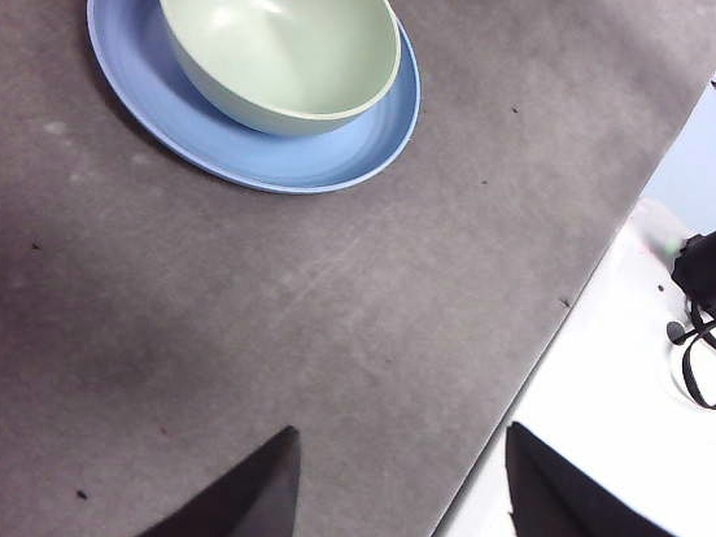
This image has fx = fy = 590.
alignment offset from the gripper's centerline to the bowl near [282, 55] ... 3.2 inches to the left; 3.4 inches up.
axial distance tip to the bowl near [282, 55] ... 12.5 inches.
